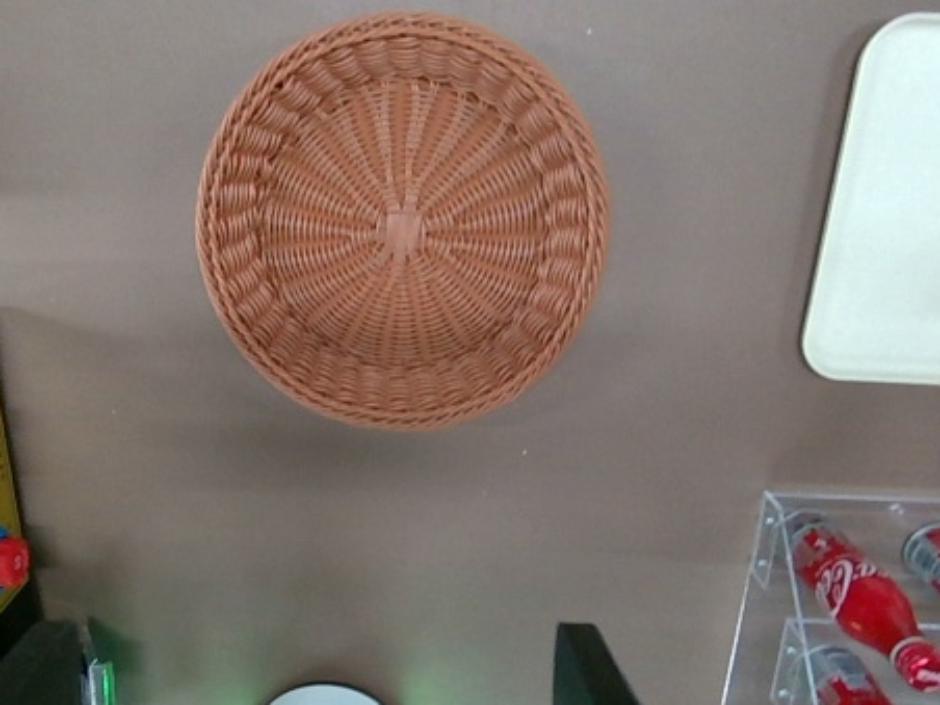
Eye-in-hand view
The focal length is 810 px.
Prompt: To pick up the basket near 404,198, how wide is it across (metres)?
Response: The real-world width of the basket near 404,198 is close to 0.289 m.

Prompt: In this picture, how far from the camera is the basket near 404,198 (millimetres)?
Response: The basket near 404,198 has a depth from the camera of 610 mm.

